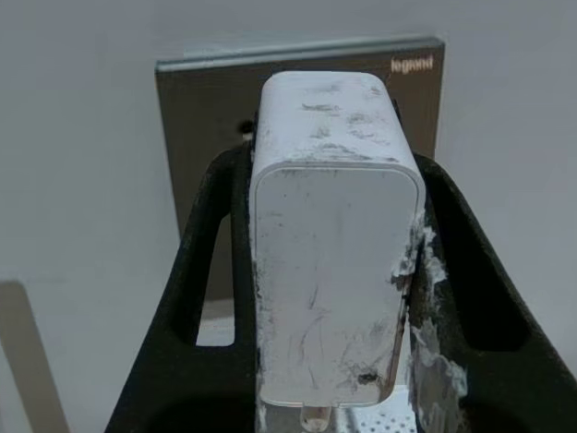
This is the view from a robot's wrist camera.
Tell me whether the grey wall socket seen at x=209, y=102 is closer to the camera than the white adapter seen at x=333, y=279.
no
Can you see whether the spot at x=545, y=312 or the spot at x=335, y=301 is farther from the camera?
the spot at x=545, y=312
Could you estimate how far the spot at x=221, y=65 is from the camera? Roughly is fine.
~16 cm
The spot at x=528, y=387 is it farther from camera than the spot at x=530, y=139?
no
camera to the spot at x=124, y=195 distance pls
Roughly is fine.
~19 cm
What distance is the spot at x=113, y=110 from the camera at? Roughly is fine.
~18 cm
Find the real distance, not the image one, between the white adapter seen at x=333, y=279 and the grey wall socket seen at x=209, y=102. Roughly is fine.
~9 cm
